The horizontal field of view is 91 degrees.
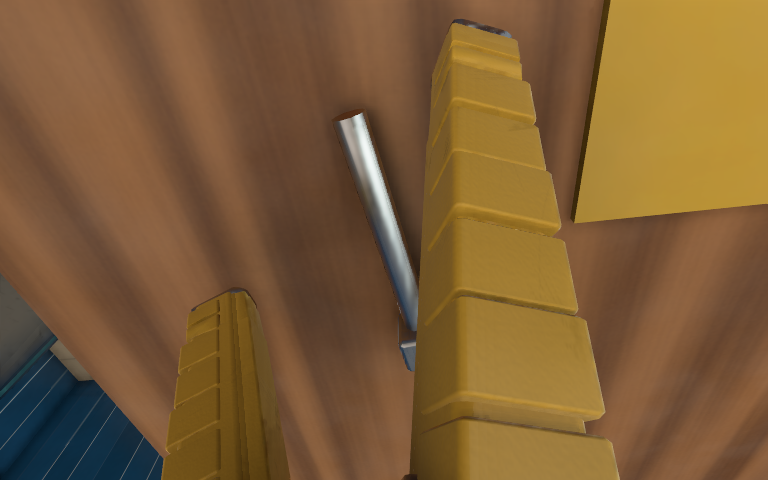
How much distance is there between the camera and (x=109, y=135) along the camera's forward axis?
13.7cm

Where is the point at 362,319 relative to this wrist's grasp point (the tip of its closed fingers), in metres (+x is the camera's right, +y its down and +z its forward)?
(-0.016, 0.031, 0.045)

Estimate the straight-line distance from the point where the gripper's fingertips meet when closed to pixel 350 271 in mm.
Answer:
36

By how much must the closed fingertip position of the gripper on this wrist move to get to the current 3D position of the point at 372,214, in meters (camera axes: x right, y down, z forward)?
(-0.010, -0.017, -0.002)

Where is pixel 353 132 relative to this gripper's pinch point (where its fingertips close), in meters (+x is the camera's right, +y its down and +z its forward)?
(-0.015, -0.043, -0.018)

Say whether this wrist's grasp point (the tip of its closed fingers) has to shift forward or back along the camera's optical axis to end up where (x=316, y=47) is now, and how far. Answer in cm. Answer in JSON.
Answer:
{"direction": "back", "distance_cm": 2.1}

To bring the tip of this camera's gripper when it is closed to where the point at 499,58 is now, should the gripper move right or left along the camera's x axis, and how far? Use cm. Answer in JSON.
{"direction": "right", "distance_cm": 1.9}

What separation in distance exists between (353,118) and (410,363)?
10.8 cm

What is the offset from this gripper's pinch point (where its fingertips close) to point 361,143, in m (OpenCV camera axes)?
(-0.013, -0.039, -0.016)

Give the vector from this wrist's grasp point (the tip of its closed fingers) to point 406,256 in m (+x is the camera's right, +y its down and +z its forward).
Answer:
(0.003, -0.001, 0.009)

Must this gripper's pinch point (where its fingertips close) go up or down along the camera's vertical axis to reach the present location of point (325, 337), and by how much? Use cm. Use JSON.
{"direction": "down", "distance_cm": 4.2}

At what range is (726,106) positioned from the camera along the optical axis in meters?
0.124

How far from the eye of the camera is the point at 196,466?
0.279 feet

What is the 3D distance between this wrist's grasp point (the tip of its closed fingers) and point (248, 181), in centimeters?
6.5

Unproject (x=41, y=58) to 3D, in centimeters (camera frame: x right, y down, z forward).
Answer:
(-11.1, -5.9, 12.3)

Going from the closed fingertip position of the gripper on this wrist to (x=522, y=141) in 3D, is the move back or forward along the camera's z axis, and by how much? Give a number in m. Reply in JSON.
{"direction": "back", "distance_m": 0.075}

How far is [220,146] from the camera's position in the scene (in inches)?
5.45

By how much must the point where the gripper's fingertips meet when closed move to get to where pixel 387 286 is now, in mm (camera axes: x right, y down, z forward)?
(-4, 14, 33)
